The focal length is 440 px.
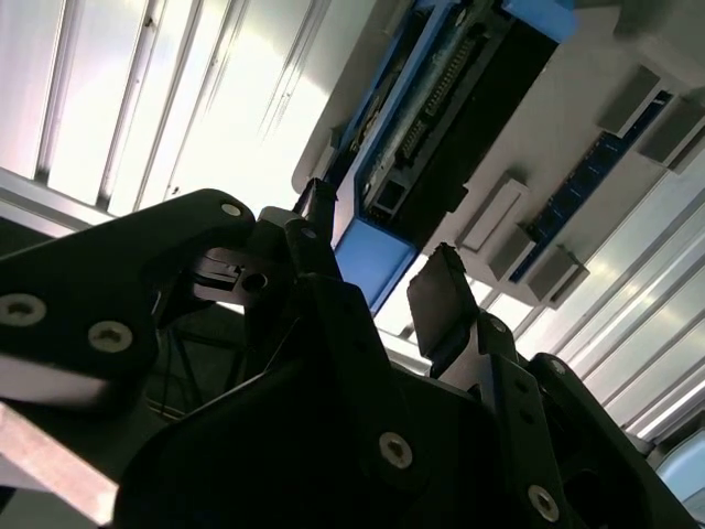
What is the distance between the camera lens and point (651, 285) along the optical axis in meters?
0.329

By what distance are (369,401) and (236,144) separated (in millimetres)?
240

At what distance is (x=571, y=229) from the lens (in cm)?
29.8

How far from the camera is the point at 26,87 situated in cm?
25.7

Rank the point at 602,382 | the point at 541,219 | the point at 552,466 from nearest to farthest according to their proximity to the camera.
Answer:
1. the point at 552,466
2. the point at 541,219
3. the point at 602,382

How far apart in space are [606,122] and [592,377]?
0.730ft

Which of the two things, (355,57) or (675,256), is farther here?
(675,256)

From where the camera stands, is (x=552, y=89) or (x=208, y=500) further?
(x=552, y=89)

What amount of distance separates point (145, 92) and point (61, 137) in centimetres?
6.4

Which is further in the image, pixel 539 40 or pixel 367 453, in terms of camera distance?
pixel 539 40

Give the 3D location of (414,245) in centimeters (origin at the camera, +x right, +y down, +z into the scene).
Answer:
(2.0, -0.5, 13.4)

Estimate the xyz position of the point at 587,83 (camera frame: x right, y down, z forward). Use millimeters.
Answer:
(138, -104, 251)

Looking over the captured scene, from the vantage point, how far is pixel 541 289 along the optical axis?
302mm

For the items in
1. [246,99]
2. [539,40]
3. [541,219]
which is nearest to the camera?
[539,40]

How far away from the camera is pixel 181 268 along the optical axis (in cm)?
8.5

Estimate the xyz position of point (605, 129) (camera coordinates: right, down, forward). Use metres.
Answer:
(0.151, -0.079, 0.257)

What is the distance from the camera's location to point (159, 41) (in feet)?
0.809

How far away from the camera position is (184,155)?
279 mm

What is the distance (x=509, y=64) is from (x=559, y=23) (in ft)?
0.047

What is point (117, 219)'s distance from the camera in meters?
0.083

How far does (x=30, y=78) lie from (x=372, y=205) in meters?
0.249

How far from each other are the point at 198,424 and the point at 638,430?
18.46 inches

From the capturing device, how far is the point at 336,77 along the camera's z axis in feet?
0.842
